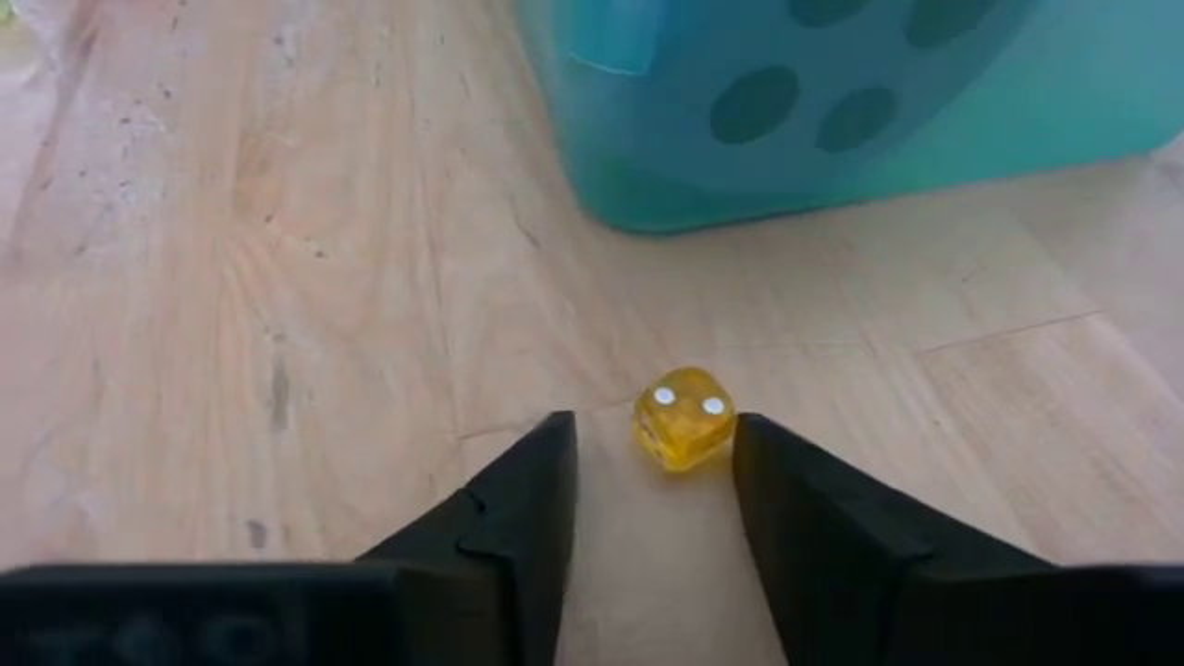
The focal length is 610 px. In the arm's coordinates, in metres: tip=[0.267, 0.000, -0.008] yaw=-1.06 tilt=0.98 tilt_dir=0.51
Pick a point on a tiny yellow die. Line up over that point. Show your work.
Tiny yellow die: at (683, 417)
Spot straight below the gripper: (653, 443)
Gap right in the image ≈ 0.005 m
Gap up in the image ≈ 0.004 m
Image right, in the arm's axes = (cos(yaw), sin(yaw)) = (cos(-1.06), sin(-1.06)) = (0.489, -0.872)
Image up, in the arm's axes = (-sin(yaw), cos(yaw)) = (0.872, 0.489)
Move = gap right × image right + gap up × image up = 0.005 × (0.489, -0.872) + 0.004 × (0.872, 0.489) = (0.006, -0.002) m
New position = tip + move = (0.267, 0.000) + (0.006, -0.002) = (0.273, -0.002) m
Length of the move = √(0.006² + (-0.002)²) = 0.006 m
Lined up to begin with (within 0.02 m)? 0.006 < 0.02, so yes
